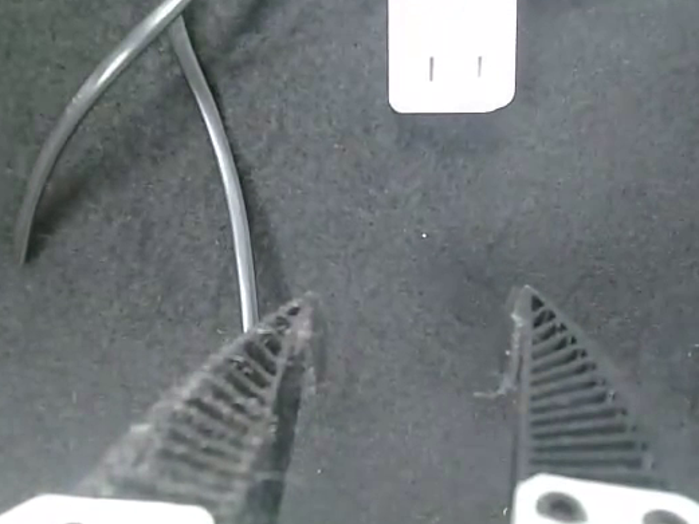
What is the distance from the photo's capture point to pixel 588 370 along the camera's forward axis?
0.326 feet

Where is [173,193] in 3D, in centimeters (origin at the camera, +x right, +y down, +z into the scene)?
(-4.8, -1.9, 17.0)

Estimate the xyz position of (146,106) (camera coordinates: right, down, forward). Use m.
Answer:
(-0.054, -0.042, 0.163)

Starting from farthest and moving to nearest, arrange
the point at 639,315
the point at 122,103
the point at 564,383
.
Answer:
the point at 639,315 > the point at 122,103 > the point at 564,383

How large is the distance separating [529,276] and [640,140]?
0.164ft

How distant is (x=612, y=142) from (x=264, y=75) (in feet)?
0.326

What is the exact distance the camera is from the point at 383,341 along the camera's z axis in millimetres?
183

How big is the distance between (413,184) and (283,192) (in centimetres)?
3.7

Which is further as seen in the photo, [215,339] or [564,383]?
[215,339]

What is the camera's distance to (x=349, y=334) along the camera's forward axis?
0.182 meters

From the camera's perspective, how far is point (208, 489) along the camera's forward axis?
83 mm

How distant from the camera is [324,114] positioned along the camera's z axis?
6.51 inches

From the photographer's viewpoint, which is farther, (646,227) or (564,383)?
(646,227)

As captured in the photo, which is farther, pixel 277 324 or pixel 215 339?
pixel 215 339

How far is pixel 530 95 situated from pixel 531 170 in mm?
21

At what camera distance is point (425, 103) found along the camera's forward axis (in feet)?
0.533

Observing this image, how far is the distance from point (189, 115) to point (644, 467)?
0.134m

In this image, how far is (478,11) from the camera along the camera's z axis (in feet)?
0.494

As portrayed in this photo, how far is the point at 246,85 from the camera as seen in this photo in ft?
0.534

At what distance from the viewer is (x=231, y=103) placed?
0.164m

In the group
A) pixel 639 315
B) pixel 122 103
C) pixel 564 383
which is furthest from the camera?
pixel 639 315

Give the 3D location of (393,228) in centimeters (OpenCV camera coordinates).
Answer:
(1.3, -1.0, 17.4)

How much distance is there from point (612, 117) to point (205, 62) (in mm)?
113
